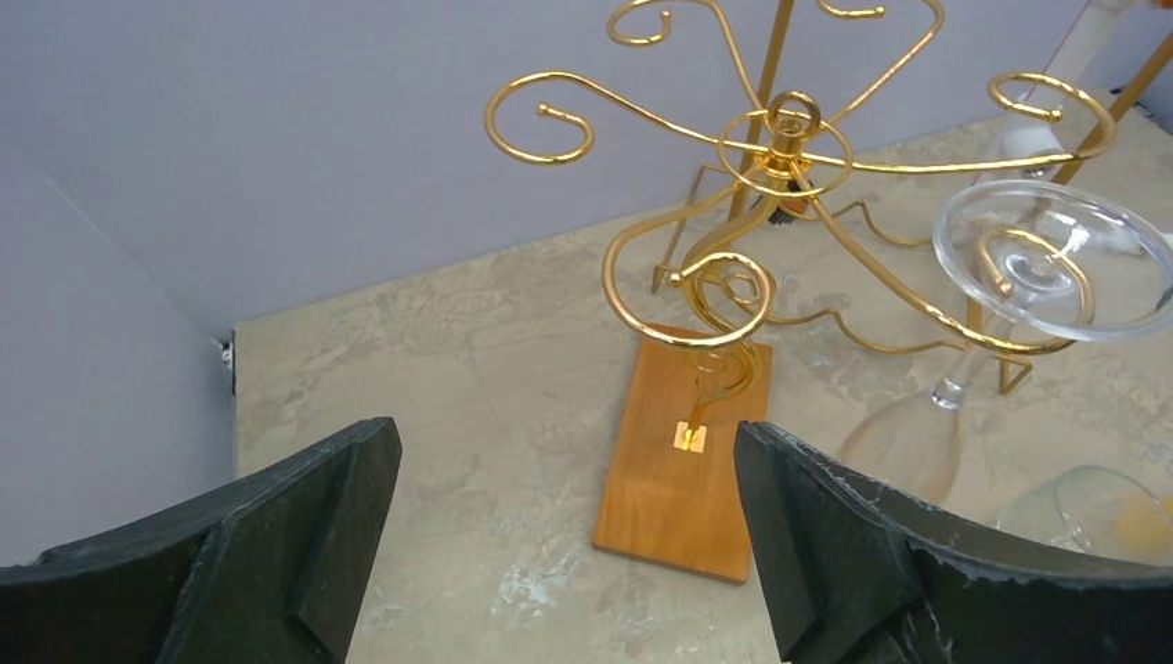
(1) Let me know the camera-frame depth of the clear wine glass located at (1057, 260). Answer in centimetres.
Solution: 19.1 centimetres.
